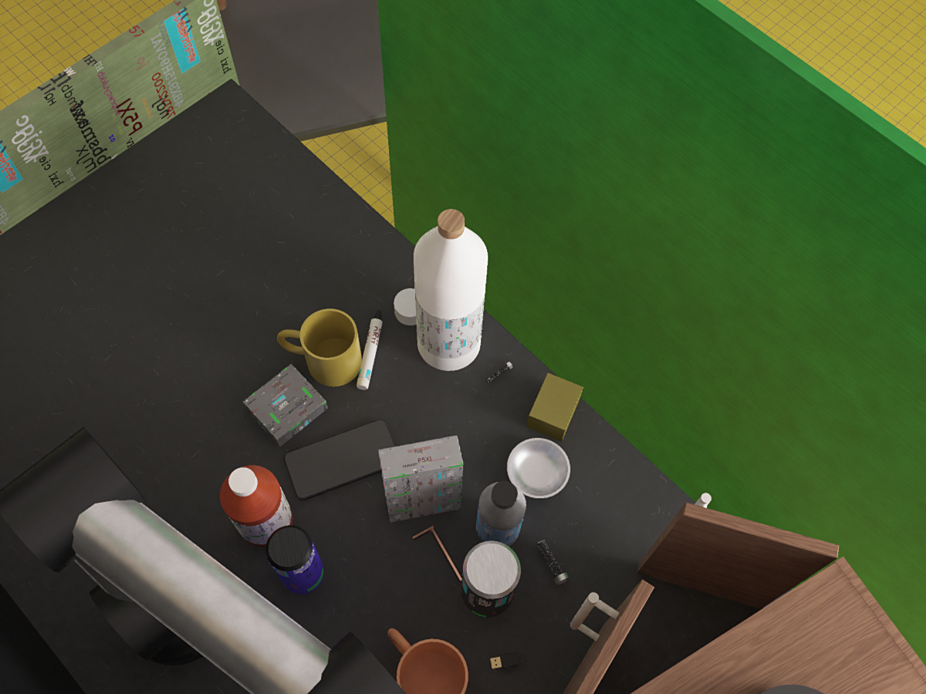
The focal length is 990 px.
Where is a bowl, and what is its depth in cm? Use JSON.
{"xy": [539, 467], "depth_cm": 130.4}
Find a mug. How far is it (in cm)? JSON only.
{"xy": [327, 342], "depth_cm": 137.6}
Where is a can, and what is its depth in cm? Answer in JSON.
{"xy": [490, 578], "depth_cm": 112.2}
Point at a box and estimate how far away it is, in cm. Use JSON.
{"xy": [285, 405], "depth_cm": 130.9}
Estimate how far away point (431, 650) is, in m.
1.18
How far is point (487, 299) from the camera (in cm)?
227.4
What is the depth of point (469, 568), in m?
1.13
